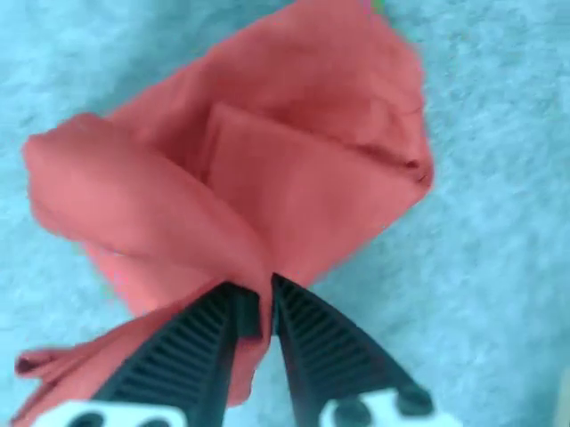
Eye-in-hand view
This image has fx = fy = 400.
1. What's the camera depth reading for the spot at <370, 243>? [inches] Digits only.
8.7
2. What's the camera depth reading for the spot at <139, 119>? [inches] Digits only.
7.2
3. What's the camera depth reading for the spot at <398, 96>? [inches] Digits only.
7.2
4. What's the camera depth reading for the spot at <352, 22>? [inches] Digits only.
6.9
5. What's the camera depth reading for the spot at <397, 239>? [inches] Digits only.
8.7
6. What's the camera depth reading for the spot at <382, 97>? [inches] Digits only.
7.2
